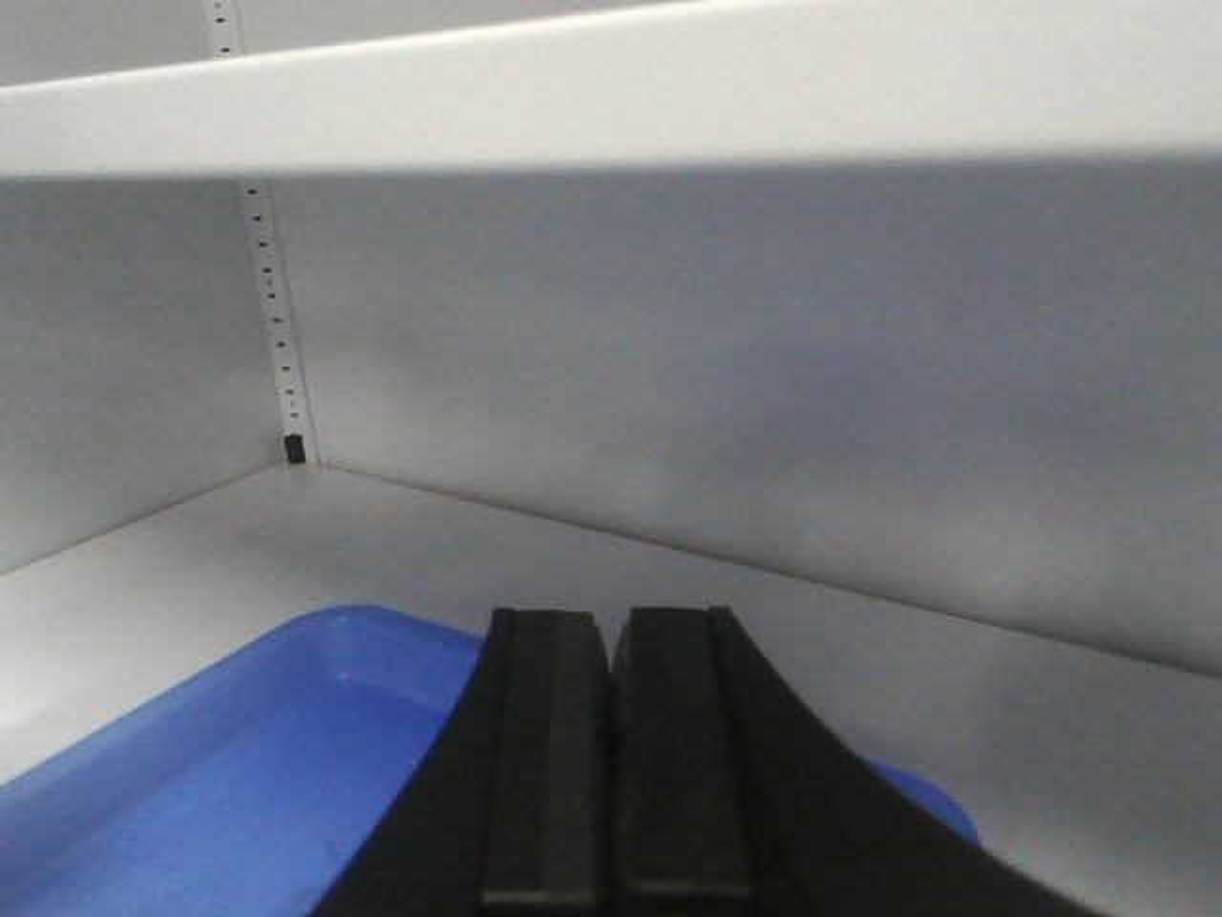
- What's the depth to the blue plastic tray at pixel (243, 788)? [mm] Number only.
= 400
